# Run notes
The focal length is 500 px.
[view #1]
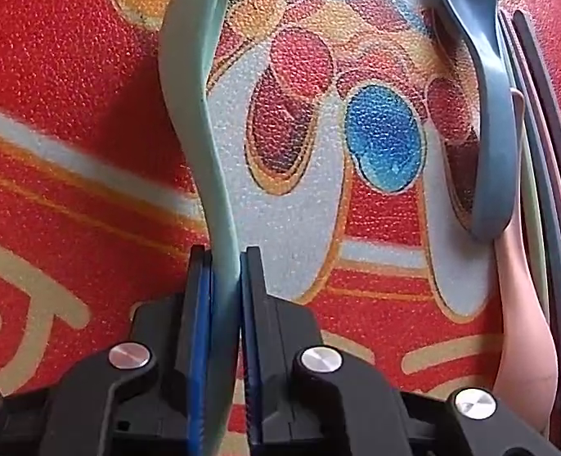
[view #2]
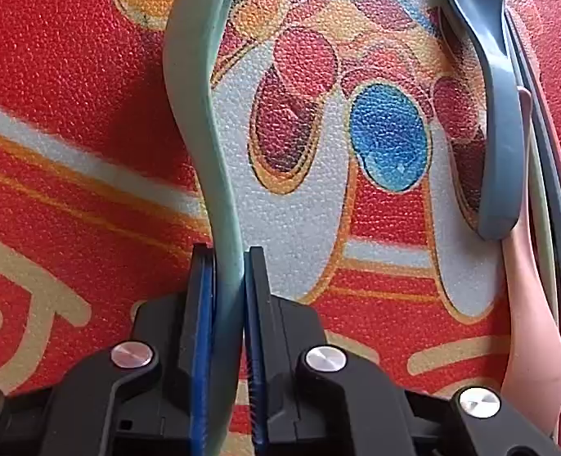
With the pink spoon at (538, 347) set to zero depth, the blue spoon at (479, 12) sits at 1.1in.
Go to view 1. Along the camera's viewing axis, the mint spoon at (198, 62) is 4.5in out.
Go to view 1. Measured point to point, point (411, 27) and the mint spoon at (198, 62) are 4.4in apart.
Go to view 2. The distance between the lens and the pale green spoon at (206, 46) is 4.4in.
